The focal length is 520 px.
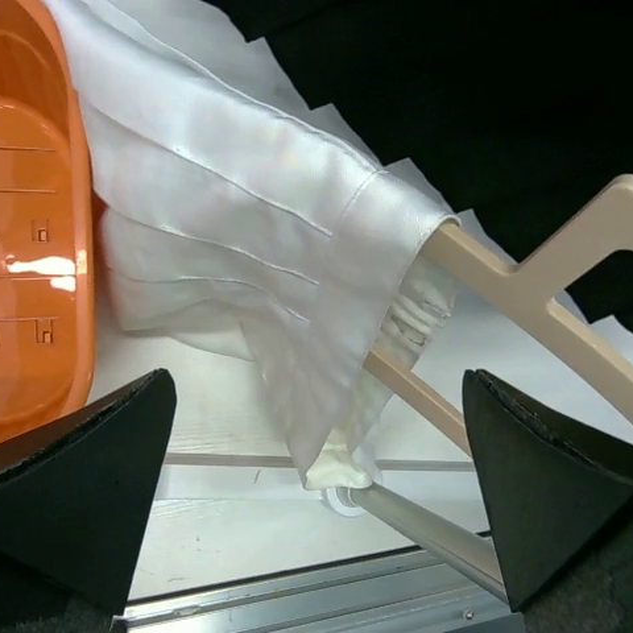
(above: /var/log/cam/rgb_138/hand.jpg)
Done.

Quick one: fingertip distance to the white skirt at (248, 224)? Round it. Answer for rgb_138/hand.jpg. 4 inches
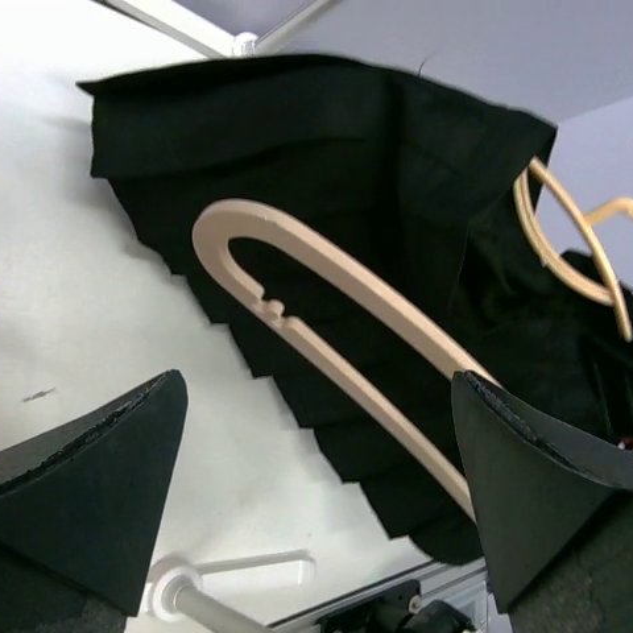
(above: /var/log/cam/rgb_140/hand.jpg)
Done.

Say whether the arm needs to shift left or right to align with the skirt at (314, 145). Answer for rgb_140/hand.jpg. Left
